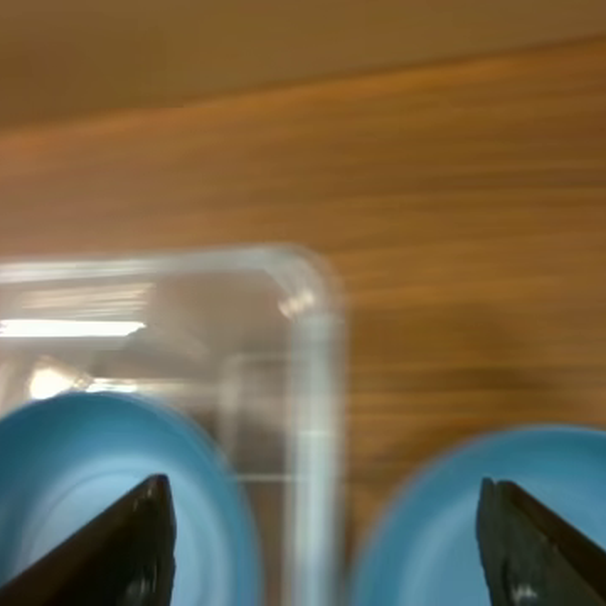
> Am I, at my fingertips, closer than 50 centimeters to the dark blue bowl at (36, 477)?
yes
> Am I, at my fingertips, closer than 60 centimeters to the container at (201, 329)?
yes
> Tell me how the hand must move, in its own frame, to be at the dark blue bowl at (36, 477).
left 18.0 centimeters, down 15.6 centimeters, forward 17.4 centimeters
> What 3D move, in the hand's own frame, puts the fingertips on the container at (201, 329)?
left 9.1 centimeters, down 9.2 centimeters, forward 24.1 centimeters
